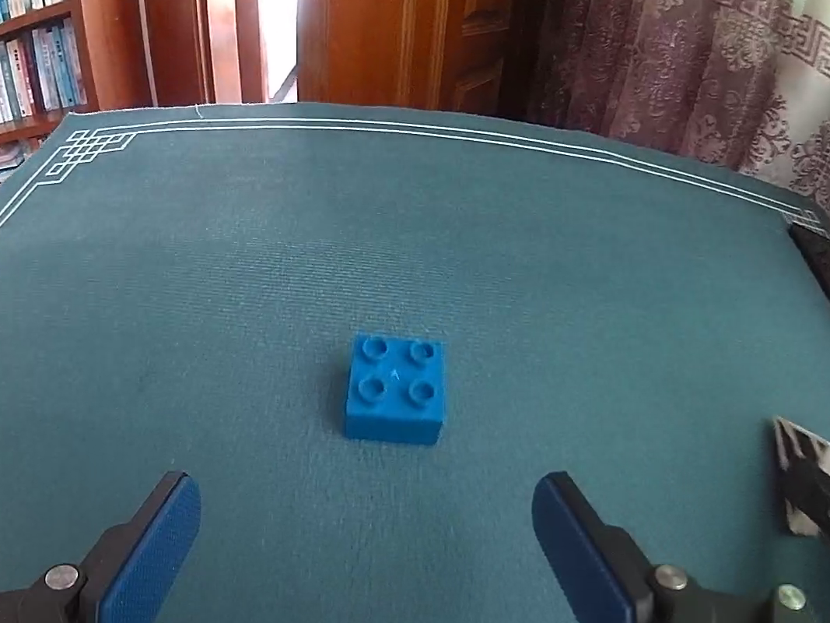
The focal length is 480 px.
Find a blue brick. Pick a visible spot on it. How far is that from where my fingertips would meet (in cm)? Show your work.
Where the fingertips would meet: at (364, 473), depth ≈ 13.1 cm
Blue brick: at (397, 401), depth ≈ 15.1 cm
Ahead = object depth - fingertip depth = 15.1 - 13.1 = 2.0 cm
Right of the fingertips ≈ 1.1 cm
Down from the fingertips ≈ -1.8 cm
Distance = sqrt(ahead^2 + right^2 + down^2) = sqrt(2.0^2 + 1.1^2 + (-1.8)^2) = 2.9 cm
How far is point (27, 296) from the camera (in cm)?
20.3
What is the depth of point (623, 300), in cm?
21.7
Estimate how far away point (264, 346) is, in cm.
18.8
